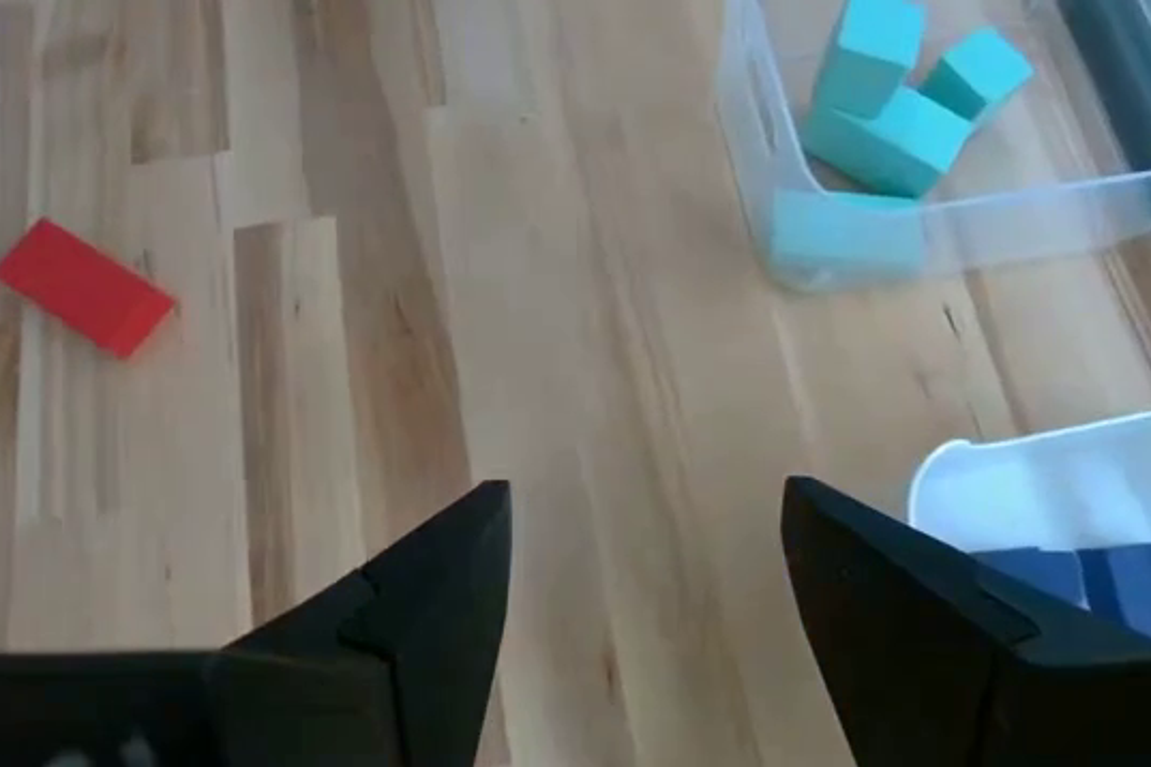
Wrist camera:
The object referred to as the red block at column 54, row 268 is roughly 0.066 m long.
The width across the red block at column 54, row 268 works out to 0.031 m.
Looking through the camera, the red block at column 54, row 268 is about 0.281 m away.
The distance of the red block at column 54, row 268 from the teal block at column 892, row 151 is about 0.349 m.
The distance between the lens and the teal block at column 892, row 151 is 0.289 m.
